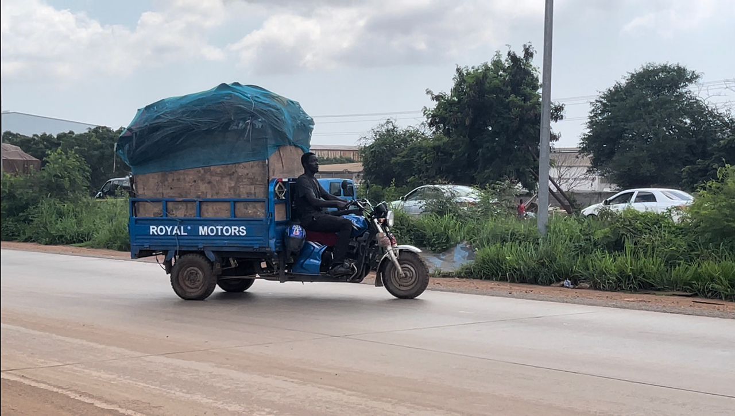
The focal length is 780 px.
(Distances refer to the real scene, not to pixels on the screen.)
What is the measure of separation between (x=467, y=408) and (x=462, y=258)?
1060cm

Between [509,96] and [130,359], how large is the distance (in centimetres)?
2606

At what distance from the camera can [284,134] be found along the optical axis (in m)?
11.3

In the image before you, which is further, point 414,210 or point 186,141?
point 414,210

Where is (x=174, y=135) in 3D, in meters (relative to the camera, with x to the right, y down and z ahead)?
(-2.80, -1.06, 11.27)

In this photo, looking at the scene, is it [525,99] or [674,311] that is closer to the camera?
[674,311]

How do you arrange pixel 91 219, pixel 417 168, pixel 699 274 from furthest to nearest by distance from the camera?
1. pixel 417 168
2. pixel 91 219
3. pixel 699 274

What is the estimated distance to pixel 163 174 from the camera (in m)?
11.5

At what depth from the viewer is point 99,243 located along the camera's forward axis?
81.8 feet

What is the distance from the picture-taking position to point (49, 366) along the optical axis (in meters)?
7.31

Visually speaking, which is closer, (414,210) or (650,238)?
(650,238)

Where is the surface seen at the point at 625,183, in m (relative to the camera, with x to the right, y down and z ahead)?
(12.89, -1.25, 38.81)

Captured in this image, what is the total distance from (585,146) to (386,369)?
1428 inches

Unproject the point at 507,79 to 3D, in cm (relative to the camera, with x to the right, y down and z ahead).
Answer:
(576, -531, 3192)

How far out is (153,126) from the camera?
1136 centimetres

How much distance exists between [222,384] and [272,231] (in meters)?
4.38

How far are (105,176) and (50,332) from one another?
47.0 m

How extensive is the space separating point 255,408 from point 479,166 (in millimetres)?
27123

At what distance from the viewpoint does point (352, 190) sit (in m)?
12.6

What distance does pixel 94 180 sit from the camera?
52344 millimetres

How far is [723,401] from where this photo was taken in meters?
6.05

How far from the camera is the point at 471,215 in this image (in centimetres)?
1814

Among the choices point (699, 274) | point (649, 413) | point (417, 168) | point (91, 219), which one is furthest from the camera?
point (417, 168)
